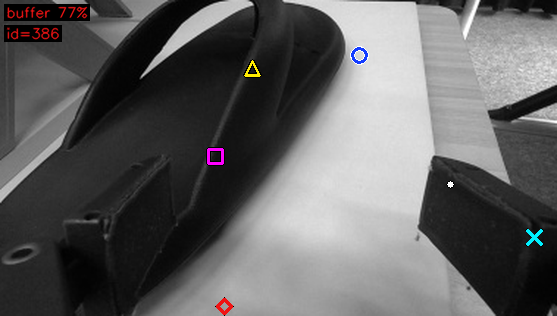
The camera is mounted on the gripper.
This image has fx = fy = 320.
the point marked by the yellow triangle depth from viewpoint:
14.8 cm
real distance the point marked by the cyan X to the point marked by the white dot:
2.5 cm
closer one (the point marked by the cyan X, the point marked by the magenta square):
the point marked by the cyan X
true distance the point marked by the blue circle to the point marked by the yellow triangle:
14.7 cm
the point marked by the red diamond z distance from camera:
12.1 cm
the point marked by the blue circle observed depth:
26.4 cm
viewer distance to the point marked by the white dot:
8.7 cm
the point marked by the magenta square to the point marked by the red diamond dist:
5.9 cm
